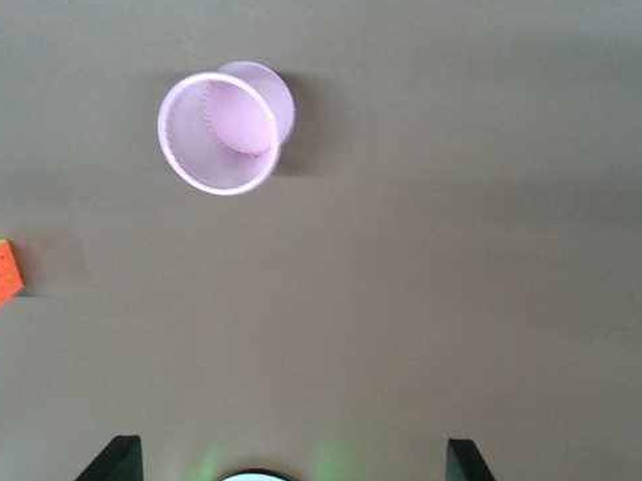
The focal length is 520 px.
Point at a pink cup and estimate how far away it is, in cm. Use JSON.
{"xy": [224, 120], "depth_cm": 46.6}
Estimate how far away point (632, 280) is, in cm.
50.5
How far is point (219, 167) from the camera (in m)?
0.441
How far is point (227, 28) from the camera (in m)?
0.434
